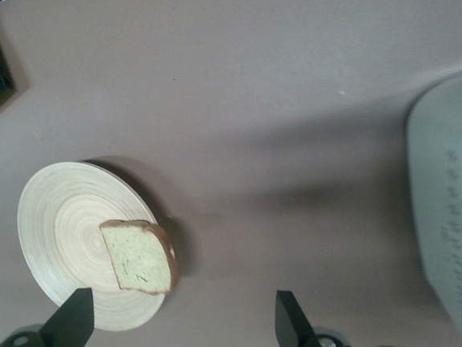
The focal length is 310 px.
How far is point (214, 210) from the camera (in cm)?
45.6
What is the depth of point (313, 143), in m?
0.39
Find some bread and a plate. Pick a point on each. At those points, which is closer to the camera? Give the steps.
Bread: at (139, 256), depth ≈ 45.4 cm
Plate: at (58, 227), depth ≈ 55.5 cm
Comparison: 45.4 < 55.5
Answer: bread
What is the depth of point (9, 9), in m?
0.49
